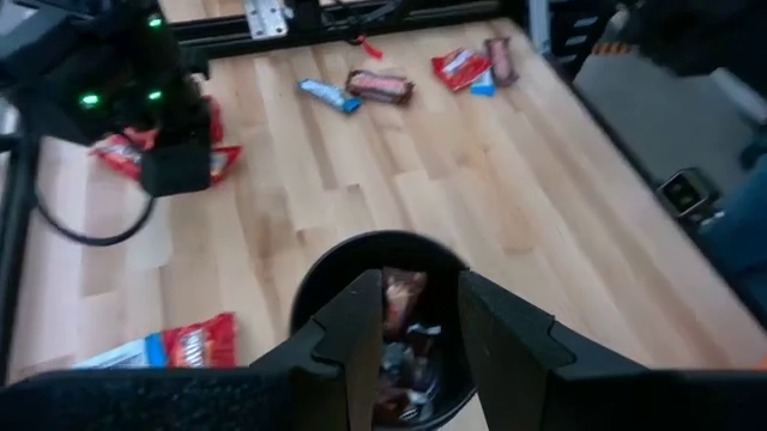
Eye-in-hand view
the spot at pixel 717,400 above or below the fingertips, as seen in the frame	below
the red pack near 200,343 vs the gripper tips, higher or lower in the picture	lower
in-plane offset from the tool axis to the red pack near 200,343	left 7 inches and down 7 inches
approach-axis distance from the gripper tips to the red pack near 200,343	8 inches
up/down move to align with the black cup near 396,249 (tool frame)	down 3 inches
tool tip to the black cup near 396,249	9 inches
